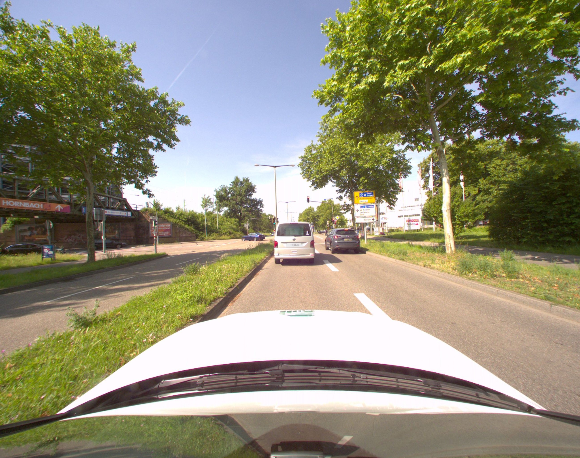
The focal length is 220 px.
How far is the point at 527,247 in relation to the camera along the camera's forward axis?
1193 centimetres

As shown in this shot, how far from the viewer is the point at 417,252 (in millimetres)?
11986

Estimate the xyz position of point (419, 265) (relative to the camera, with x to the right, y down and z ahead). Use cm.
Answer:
(473, 139, 817)

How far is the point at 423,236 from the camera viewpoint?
26780mm

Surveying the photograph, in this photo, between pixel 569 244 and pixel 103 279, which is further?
pixel 569 244

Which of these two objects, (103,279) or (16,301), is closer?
(16,301)

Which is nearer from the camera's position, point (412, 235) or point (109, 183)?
point (109, 183)

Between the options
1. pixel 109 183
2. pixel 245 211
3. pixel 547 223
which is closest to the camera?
pixel 547 223

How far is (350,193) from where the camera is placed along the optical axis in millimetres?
23986

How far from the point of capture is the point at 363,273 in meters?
7.60

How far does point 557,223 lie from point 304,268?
1341cm

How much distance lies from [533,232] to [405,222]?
25504 millimetres

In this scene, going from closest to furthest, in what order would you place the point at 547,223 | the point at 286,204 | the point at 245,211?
the point at 547,223 < the point at 286,204 < the point at 245,211

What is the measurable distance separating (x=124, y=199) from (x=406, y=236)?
46085 millimetres

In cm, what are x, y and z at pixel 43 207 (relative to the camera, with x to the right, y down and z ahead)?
(-3021, -240, 2623)

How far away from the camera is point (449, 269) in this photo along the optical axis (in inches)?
274

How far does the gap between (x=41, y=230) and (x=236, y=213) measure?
4650 cm

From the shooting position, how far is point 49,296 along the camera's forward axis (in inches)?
245

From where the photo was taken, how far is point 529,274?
602cm

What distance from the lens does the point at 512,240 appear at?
13595 mm

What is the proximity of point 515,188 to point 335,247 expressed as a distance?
10891mm

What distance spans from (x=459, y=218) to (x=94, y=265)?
86.8ft

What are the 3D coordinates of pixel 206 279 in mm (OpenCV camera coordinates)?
(-2370, 1396, 5869)
